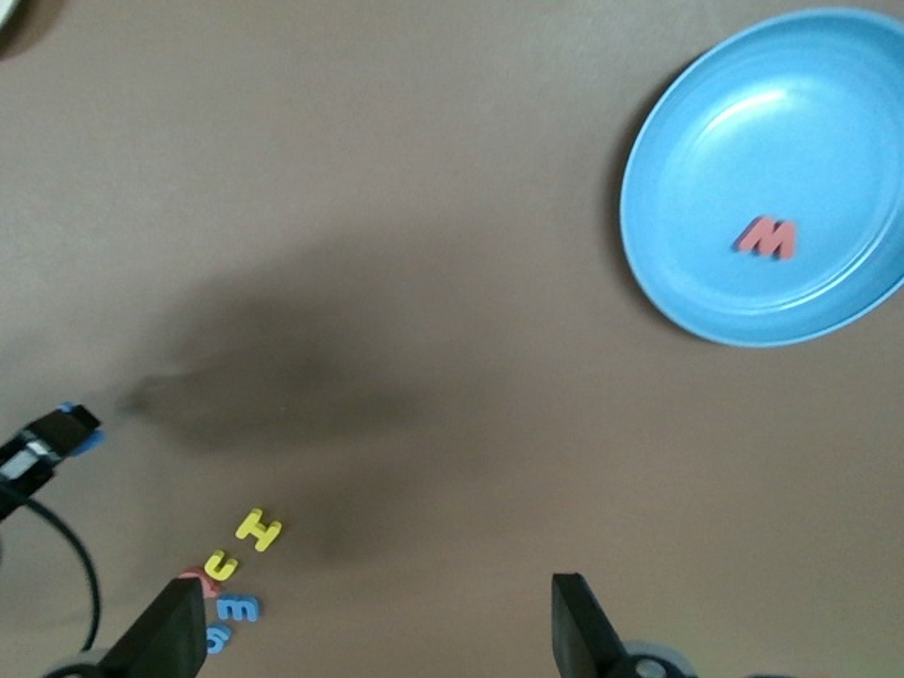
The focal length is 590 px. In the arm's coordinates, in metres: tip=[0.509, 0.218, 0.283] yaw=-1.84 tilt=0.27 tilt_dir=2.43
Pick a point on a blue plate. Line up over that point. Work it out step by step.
Blue plate: at (779, 129)
Where the gripper would land: (444, 313)
Error right in the image ≈ 0.209 m
Error up in the image ≈ 0.123 m
Image right, in the arm's axes = (cos(yaw), sin(yaw)) = (cos(-1.84), sin(-1.84)) = (-0.266, -0.964)
Image up, in the arm's axes = (-sin(yaw), cos(yaw)) = (0.964, -0.266)
Move = error right · image right + error up · image up = 0.209 · (-0.266, -0.964) + 0.123 · (0.964, -0.266) = (0.063, -0.234) m
Target = tip + move = (0.509, 0.218) + (0.063, -0.234) = (0.572, -0.016) m
Distance to move = √(0.063² + (-0.234)²) = 0.242 m
Lined up to begin with (within 0.02 m)? 0.242 ≥ 0.02, so no
